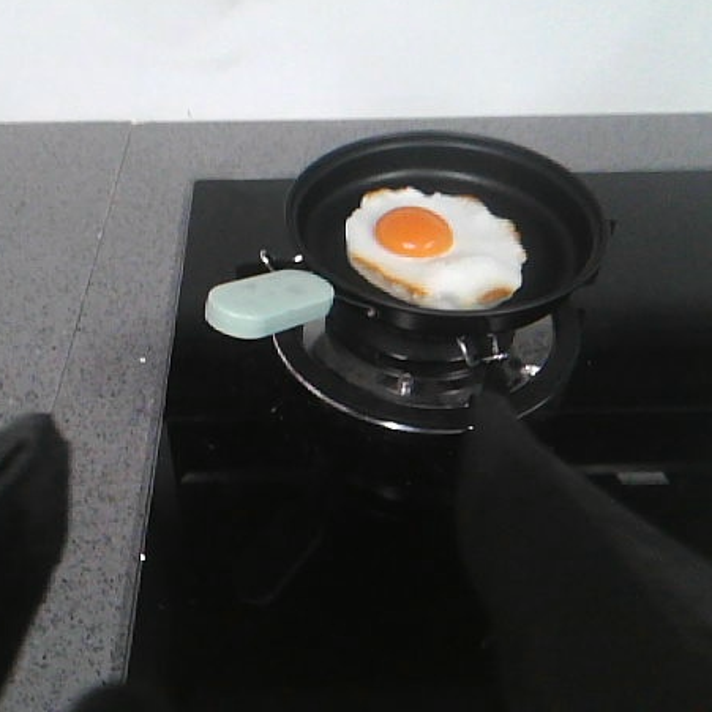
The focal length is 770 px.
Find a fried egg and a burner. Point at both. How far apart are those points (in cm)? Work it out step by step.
Fried egg: pixel (430, 248), depth ≈ 39.5 cm
Burner: pixel (417, 381), depth ≈ 40.6 cm
Difference across the image ≈ 6.9 cm
Depth difference = 40.6 - 39.5 = 1.1 cm
Straight-line distance = sqrt(difference across the image^2 + depth difference^2) = sqrt(6.9^2 + 1.1^2) = 7.0 cm
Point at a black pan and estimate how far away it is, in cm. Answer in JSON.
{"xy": [569, 223], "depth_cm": 40.8}
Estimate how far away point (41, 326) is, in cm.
46.7
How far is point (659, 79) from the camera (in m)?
0.651
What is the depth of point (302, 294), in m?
0.325
